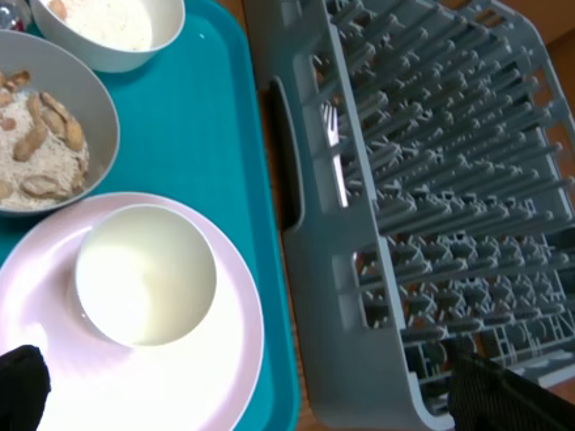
Tell me the distance between point (326, 371) and point (420, 260). In cm, please.
17 centimeters
Tell me the distance between point (524, 79) and point (509, 122). In cm, please.
10 centimeters
Tell me the distance between point (179, 114) and point (247, 22). In cm, please.
16 centimeters
How far does point (524, 79) lie from the point of view of this shot (cm)?
70 centimeters
If I'm looking through this camera, how far away is point (326, 371) (cm)?
34 centimeters
How much more distant from the viewpoint is point (420, 260) than point (248, 267) (cm)?
10 centimeters
At what distance from the camera does point (509, 122) appear (cm)?
65 centimeters
